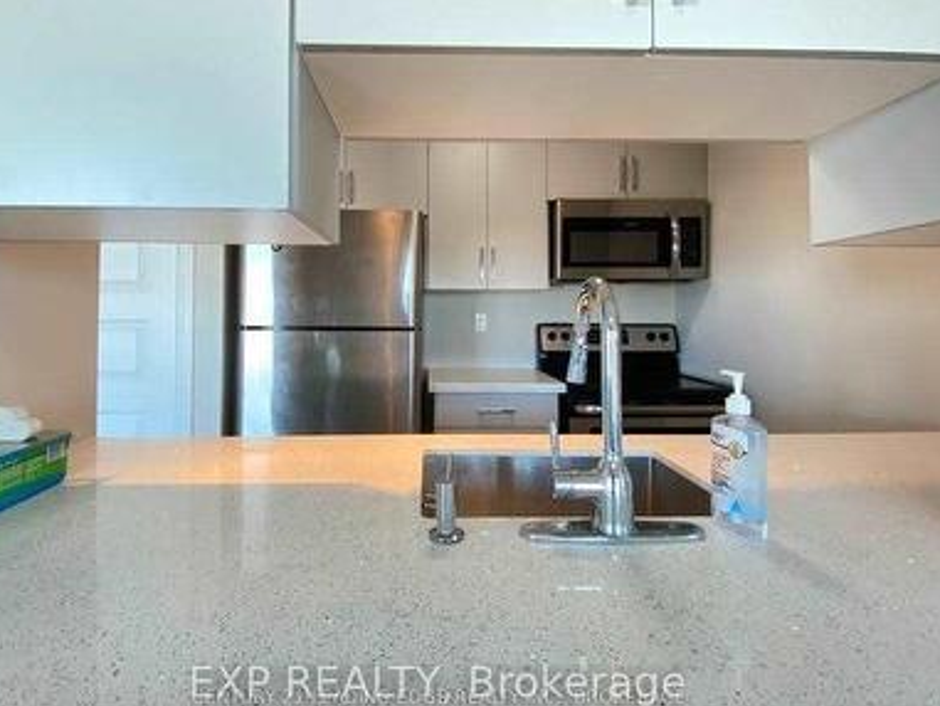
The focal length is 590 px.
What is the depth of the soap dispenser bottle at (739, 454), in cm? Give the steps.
Edge pixels: (740, 371), (740, 533)
Real size ≈ 22.4 cm
Apparent size = 533 - 371 = 162 px
Distance = focal length × real size / apparent size = 590 × 22.4 / 162 = 81.6 cm
